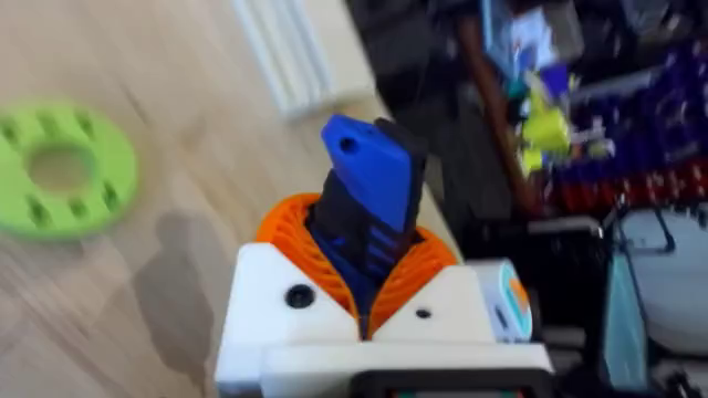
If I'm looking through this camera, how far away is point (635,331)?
It's 237.5 centimeters away.
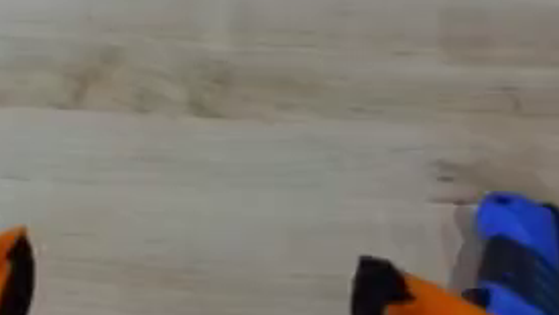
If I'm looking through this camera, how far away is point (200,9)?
It's 46.6 centimeters away.
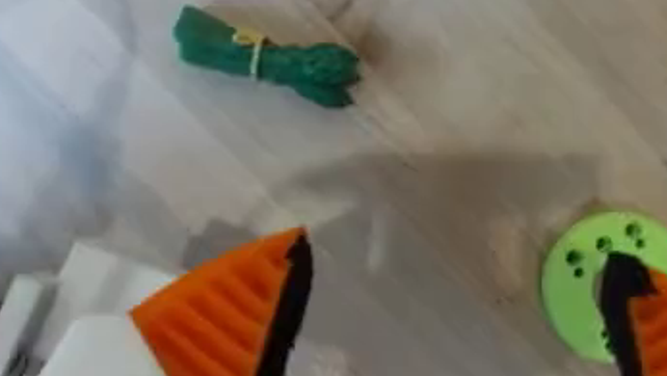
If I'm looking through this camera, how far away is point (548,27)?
It's 40.8 centimeters away.
